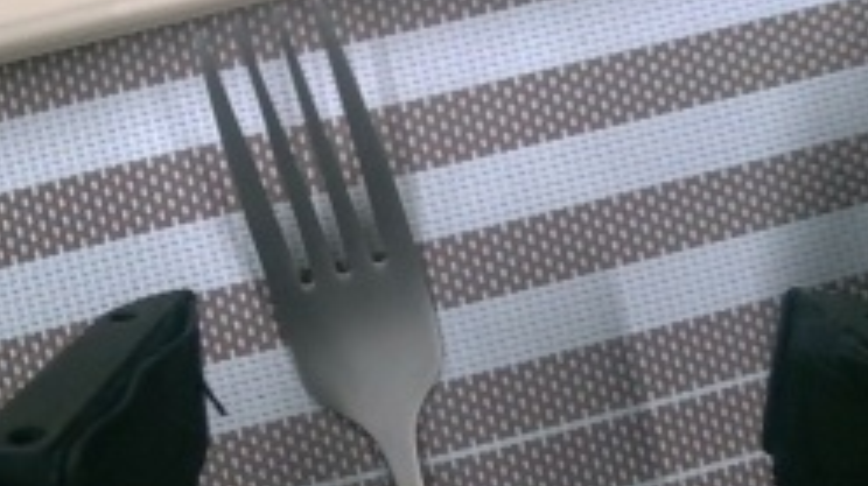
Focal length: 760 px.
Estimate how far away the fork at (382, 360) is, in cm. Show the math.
True span ≈ 2.3 cm
Edges: (307, 384), (440, 342)
Span in the image = sqrt((440 - 307)^2 + (384 - 342)^2) = 139 px
Distance from the camera = focal length * true span / span in the image = 760 * 2.3 / 139 = 12.6 cm
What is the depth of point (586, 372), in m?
0.126
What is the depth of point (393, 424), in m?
0.124
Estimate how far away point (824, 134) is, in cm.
12.8
